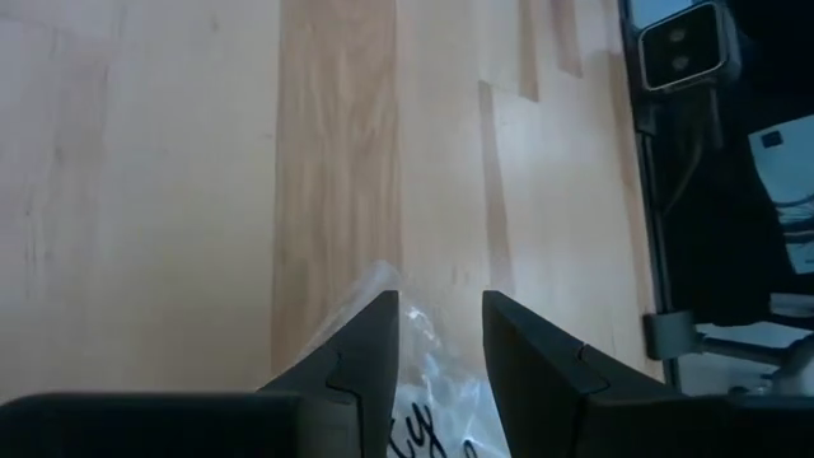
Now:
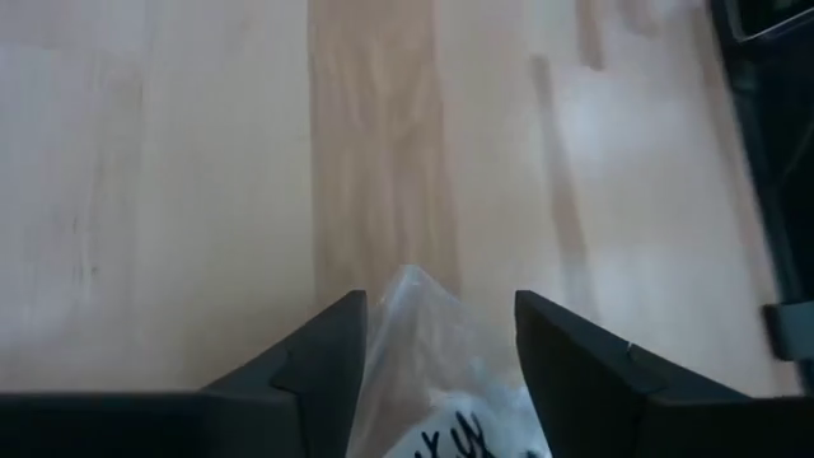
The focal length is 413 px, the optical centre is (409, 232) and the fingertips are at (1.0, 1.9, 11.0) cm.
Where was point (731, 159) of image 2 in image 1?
[630, 187]
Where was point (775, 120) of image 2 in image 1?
[665, 159]
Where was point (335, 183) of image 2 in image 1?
[296, 182]
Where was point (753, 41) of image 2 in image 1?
[656, 92]
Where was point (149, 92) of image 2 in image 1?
[115, 81]
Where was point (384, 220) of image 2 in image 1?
[340, 219]
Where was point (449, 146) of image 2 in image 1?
[402, 155]
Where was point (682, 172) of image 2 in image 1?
[591, 194]
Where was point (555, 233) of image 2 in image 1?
[486, 238]
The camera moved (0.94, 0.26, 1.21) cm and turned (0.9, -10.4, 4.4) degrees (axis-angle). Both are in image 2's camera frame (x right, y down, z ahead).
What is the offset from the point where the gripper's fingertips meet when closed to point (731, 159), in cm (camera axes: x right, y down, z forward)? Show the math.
Same point in image 1: (630, 187)
Lens distortion: small
With the camera's turn undone = (630, 187) rotated by (-0.9, 10.4, -4.4) degrees = (733, 166)
Disparity in y = 166 - 159 = 7 px, too small to triangulate
Depth by eye ~ 21.6 cm
Right of the camera ~ 17.1 cm
Down from the camera ~ -3.9 cm
From the fingertips = (right, down, depth) - fingertips = (17.1, -3.9, 21.6) - (1.0, 1.9, 11.0) = (16.1, -5.8, 10.6) cm
If I closed now, would that point be between the fingertips? no
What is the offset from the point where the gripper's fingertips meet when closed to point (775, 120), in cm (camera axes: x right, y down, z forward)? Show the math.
Same point in image 1: (665, 159)
Lens distortion: small
With the camera's turn undone = (665, 159) rotated by (-0.9, 10.4, -4.4) degrees = (775, 130)
Disparity in y = 130 - 120 = 10 px
Pixels from centre = 130 - 232 = -102 px
Depth = (focal length * move down - pixels from centre * move ahead) / disparity = (413 * 0.26 - (-102) * 1.21) / 10 = (107.38 - (-123.42)) / 10 = 230.8 / 10 = 23.1 cm
Right of the camera ~ 20.8 cm
Down from the camera ~ -6.4 cm
From the fingertips = (right, down, depth) - fingertips = (20.8, -6.4, 23.1) - (1.0, 1.9, 11.0) = (19.8, -8.3, 12.1) cm
If I closed now, would that point be between the fingertips? no
